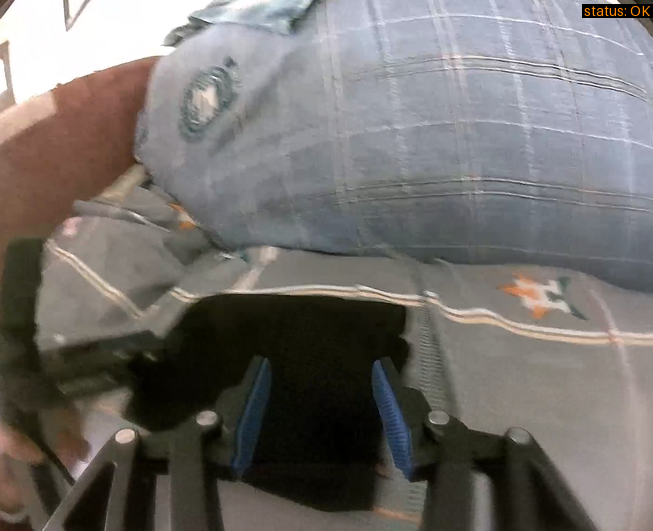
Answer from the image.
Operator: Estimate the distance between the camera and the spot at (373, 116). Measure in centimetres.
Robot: 31.4 cm.
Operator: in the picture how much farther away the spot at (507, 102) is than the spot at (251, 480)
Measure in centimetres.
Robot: My estimate is 10.3 cm.
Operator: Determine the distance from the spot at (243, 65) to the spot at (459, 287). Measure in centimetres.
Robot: Roughly 44.0 cm in a straight line.
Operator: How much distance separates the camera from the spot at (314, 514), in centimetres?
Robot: It's about 12.5 cm away.
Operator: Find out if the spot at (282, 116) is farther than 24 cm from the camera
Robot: yep
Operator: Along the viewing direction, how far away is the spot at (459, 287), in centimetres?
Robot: Depth: 27.8 cm.
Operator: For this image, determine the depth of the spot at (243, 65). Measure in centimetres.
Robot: That's 35.7 cm.
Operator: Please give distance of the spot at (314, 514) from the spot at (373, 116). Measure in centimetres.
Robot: Close to 39.0 cm.
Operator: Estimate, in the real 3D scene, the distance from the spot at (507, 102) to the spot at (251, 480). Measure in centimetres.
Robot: Looks like 43.0 cm.
